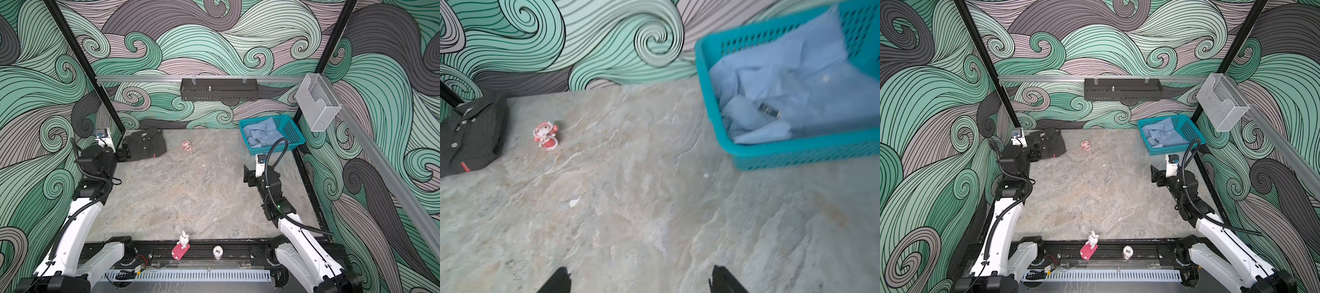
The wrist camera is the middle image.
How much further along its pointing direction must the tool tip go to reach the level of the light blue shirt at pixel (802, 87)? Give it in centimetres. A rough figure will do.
32 centimetres
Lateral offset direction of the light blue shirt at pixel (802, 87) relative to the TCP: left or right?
right
